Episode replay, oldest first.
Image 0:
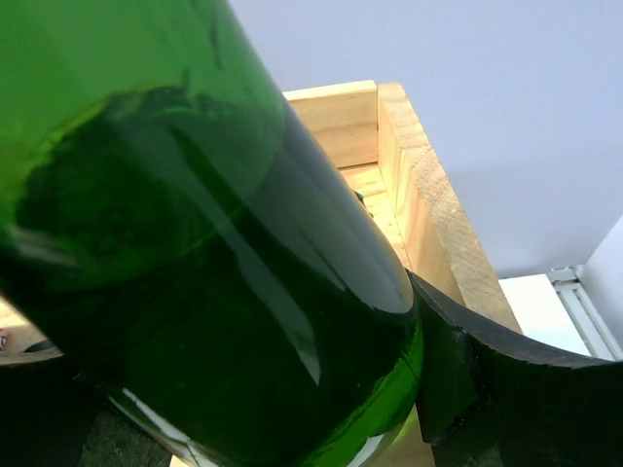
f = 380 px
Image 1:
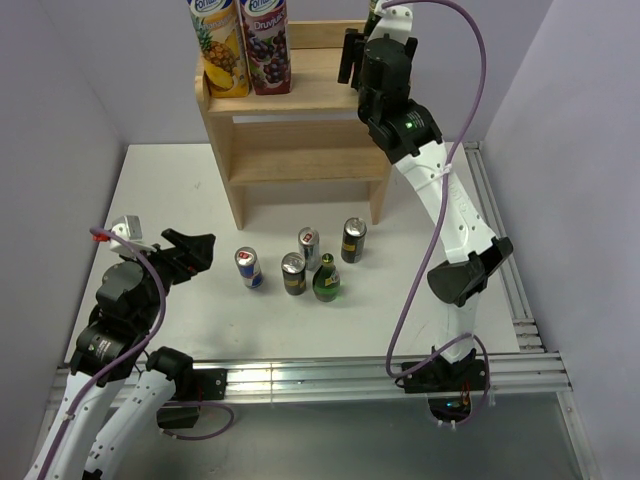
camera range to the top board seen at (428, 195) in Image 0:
0.167 meters
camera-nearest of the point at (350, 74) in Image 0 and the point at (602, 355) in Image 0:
The point at (350, 74) in Image 0
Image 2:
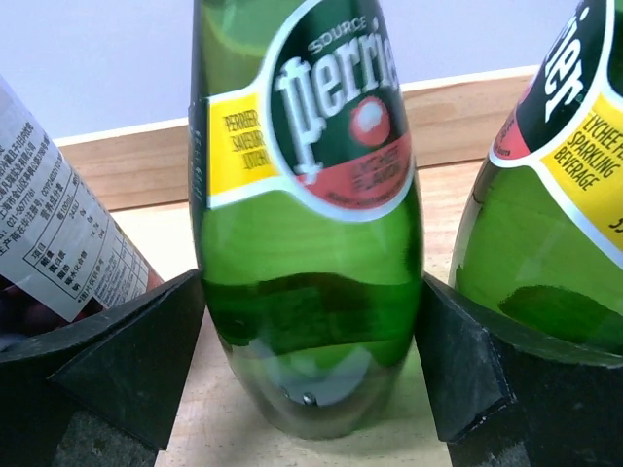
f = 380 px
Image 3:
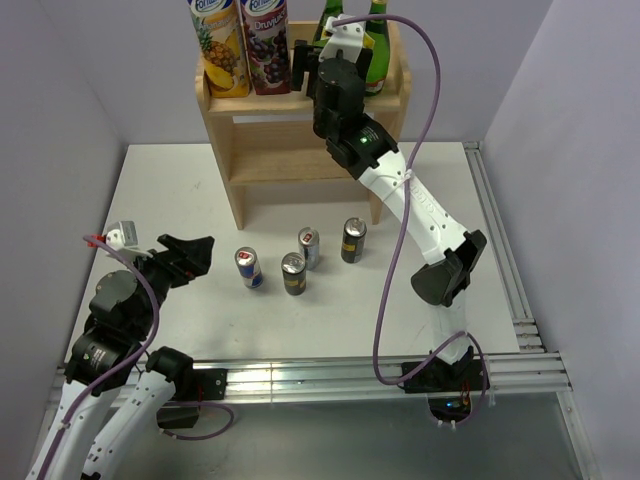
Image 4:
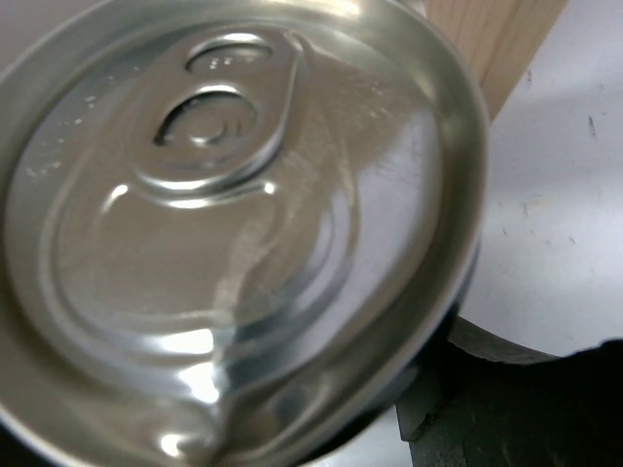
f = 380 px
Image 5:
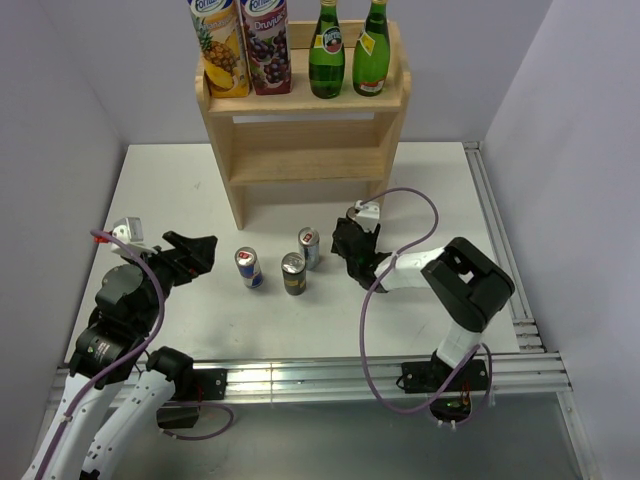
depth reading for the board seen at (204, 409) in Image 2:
0.159 meters
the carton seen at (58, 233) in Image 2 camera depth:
0.114 meters
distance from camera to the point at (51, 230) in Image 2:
0.111 meters
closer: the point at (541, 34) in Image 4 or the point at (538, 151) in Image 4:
The point at (541, 34) in Image 4
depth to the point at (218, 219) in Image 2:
0.098 meters
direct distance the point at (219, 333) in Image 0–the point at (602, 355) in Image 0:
0.722 meters
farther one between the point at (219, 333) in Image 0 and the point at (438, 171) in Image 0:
The point at (438, 171) in Image 0
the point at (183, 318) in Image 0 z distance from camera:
0.060 meters
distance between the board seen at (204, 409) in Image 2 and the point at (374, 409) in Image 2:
0.072 meters
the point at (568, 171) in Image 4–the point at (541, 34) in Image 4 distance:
0.077 meters
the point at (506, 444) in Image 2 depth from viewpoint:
0.072 meters
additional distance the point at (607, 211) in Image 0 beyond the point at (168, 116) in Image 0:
0.511 meters
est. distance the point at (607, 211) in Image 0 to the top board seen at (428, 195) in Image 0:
0.560 meters
